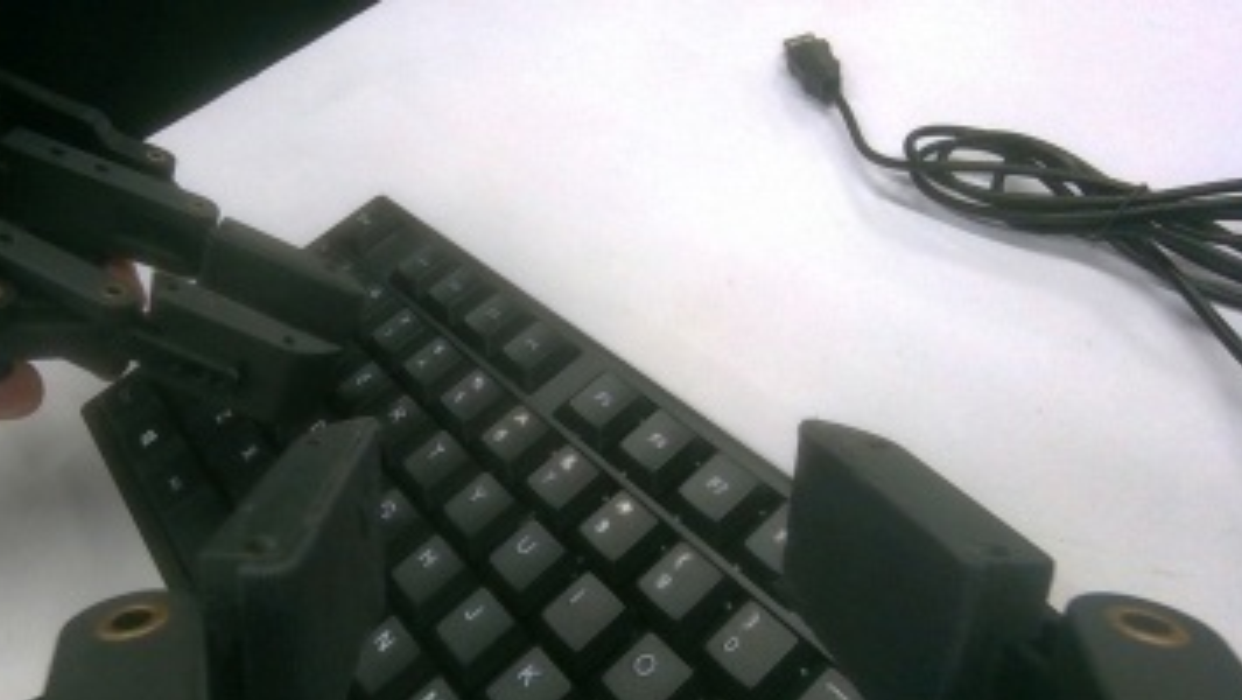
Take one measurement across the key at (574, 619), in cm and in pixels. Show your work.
Physical span ≈ 1.4 cm
Opposite edges: (558, 636), (605, 589)
Apparent span = √((605 - 558)² + (636 - 589)²) = 66 px
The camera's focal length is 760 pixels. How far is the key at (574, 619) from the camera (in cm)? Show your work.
Depth = focal length · physical span / apparent span = 760 · 1.4 / 66 = 16.1 cm
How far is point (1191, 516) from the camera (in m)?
0.163
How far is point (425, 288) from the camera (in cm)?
24.0
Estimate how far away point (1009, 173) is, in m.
0.221
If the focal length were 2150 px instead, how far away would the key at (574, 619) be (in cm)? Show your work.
Depth = focal length · physical span / apparent span = 2150 · 1.4 / 66 = 45.6 cm
